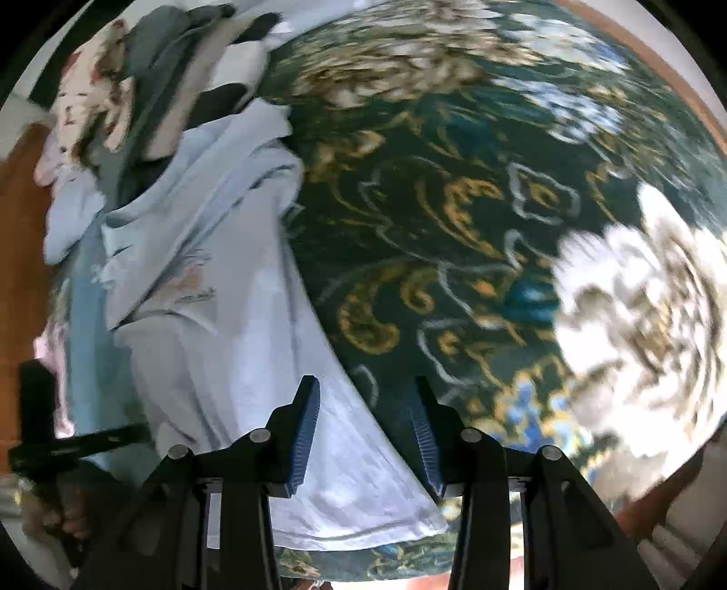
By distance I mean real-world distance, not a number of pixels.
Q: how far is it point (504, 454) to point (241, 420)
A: 16.6 centimetres
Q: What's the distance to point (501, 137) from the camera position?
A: 16.6 centimetres
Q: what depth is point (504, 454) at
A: 6.6 centimetres
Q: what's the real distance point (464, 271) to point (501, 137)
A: 11.7 centimetres
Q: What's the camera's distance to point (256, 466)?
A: 6.6 centimetres
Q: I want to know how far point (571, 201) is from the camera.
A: 14.5 centimetres
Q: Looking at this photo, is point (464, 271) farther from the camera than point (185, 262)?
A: nope
